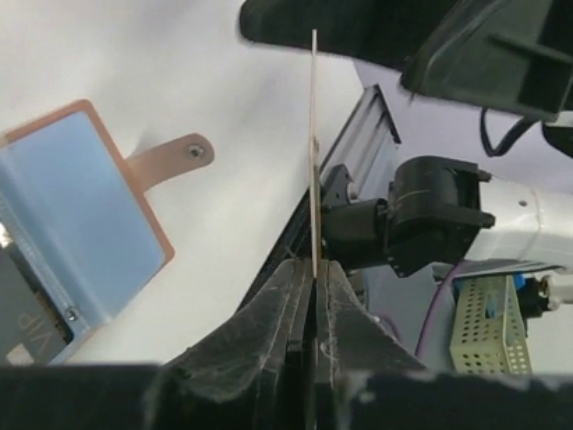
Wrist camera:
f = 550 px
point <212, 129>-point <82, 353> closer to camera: Point <82, 353>
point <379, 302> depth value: 0.610 m
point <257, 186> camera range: 0.444 m
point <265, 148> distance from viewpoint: 0.466 m
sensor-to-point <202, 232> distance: 0.376 m
